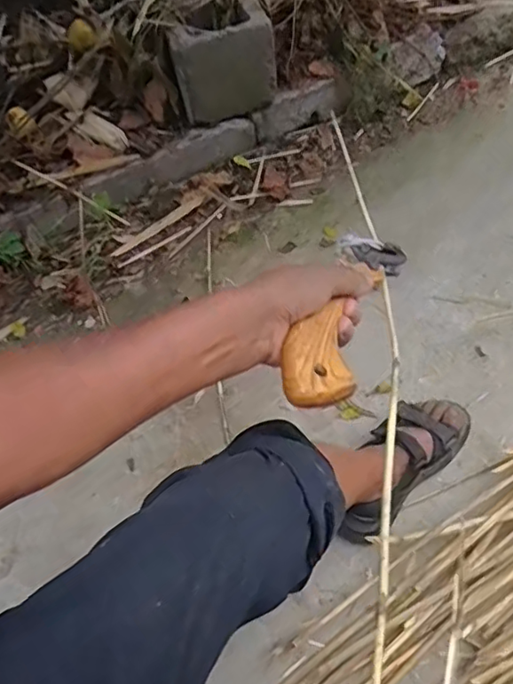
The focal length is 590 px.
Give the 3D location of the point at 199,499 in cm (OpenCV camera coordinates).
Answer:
(-4.4, 12.0, 44.9)

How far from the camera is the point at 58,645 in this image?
399 millimetres

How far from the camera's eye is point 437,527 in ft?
2.694

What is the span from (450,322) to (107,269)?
2.313 ft

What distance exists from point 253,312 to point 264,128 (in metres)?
1.130

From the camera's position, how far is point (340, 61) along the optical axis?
1410 mm

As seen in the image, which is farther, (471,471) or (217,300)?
(471,471)

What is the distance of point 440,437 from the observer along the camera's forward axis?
88.0cm

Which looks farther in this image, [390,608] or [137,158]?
[137,158]

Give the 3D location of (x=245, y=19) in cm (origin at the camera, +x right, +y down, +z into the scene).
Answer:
(-2.4, -69.2, 128.1)

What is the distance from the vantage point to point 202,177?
1388 mm

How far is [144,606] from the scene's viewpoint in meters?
0.414

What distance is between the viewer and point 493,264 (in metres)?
1.193

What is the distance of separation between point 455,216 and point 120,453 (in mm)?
848

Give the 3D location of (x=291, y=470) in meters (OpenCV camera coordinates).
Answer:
(0.031, 0.114, 0.524)

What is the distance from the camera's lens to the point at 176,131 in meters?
1.381

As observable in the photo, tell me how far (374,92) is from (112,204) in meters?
0.695

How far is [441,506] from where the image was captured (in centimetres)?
87.9

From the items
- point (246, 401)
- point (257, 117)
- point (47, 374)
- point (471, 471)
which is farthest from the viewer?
point (257, 117)

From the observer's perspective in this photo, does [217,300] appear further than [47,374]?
Yes

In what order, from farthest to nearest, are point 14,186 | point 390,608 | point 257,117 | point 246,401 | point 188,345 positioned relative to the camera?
point 257,117 > point 14,186 > point 246,401 > point 390,608 > point 188,345

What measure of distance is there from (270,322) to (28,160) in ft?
3.608

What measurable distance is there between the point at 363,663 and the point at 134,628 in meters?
0.457
